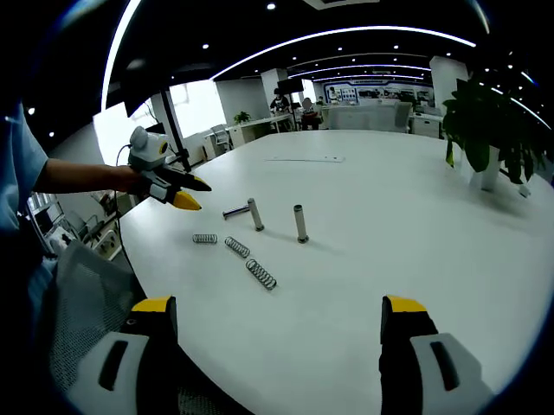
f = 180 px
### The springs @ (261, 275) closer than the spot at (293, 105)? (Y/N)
Y

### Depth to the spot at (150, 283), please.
~24.3cm

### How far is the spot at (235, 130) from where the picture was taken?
~373.7cm

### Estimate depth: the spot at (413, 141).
~63.6cm

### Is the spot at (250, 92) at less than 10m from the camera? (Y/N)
Y

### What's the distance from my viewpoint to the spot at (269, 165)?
~61.4cm

